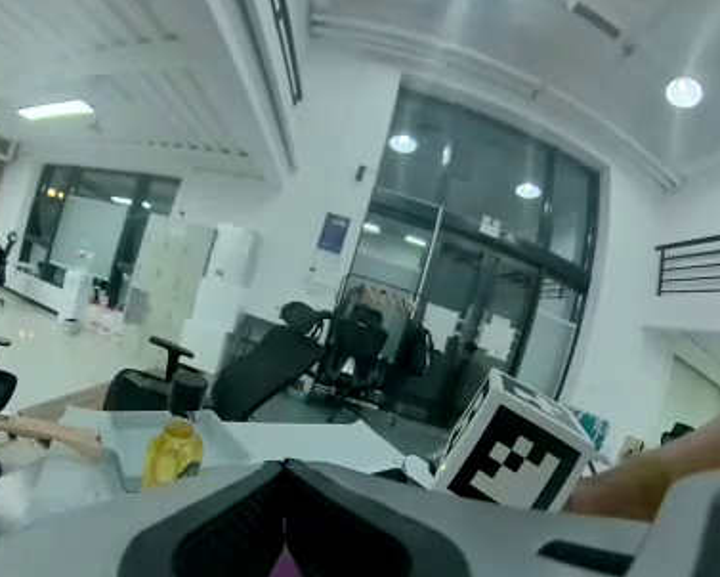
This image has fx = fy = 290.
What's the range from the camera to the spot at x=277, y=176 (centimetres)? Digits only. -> 313.0
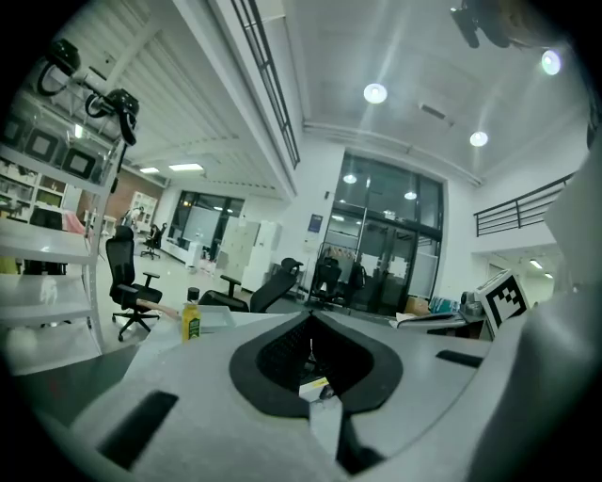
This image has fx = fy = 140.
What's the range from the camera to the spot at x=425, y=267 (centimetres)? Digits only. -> 341.2
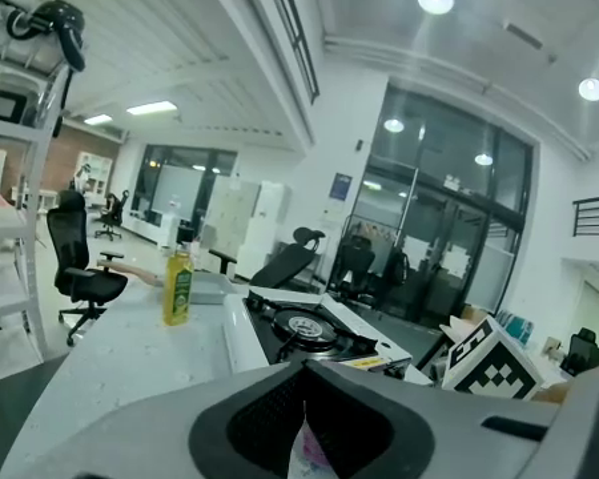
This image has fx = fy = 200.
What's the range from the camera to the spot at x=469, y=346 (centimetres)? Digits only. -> 13.6
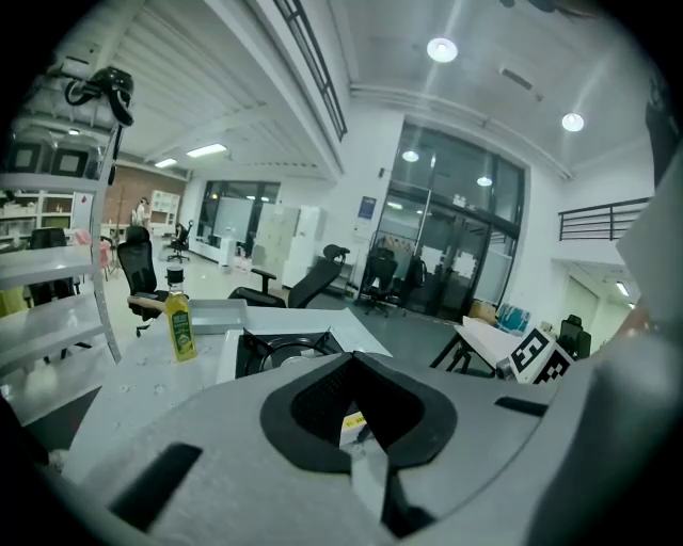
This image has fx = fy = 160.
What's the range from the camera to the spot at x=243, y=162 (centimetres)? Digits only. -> 325.8
